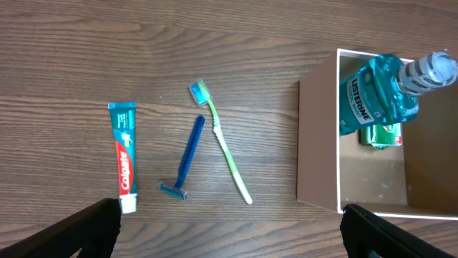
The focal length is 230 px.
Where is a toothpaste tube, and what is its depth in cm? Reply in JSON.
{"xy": [122, 110], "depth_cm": 31.3}
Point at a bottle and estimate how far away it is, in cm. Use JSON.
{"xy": [381, 92], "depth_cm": 24.2}
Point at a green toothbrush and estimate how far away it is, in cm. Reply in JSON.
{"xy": [197, 88], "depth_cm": 33.1}
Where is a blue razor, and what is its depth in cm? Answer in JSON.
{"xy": [174, 190], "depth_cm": 30.8}
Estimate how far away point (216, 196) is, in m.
0.321
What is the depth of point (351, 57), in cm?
28.1
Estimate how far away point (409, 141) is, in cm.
36.6
